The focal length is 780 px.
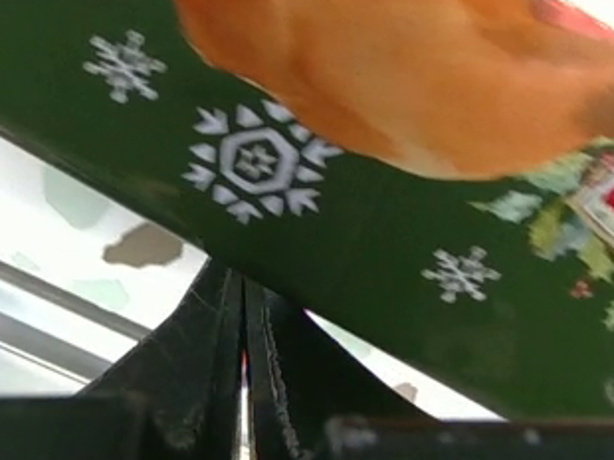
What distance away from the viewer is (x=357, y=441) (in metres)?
0.034

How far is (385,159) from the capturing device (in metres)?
0.093

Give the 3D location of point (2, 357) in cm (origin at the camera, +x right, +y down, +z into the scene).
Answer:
(-7.5, 3.1, 18.9)

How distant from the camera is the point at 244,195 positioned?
97 millimetres

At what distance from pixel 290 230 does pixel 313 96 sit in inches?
0.75

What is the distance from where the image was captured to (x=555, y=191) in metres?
0.094

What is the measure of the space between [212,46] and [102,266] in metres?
0.101

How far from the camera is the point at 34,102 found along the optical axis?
9.2cm

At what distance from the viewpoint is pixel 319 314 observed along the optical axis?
0.353 feet

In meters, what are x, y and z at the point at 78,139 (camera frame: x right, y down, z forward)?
(-0.028, -0.011, 0.094)

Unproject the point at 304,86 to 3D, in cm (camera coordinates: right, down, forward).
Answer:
(0.0, -1.6, 8.8)

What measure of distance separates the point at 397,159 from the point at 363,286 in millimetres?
20

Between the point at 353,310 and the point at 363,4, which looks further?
the point at 353,310

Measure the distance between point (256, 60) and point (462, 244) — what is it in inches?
1.37

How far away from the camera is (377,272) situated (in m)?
0.102

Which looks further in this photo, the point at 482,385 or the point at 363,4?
the point at 482,385

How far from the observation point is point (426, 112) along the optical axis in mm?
89

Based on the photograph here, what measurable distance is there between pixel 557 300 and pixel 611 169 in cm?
2.0

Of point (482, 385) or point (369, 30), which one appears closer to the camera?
point (369, 30)

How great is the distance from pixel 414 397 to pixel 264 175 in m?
0.107

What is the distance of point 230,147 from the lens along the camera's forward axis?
93mm
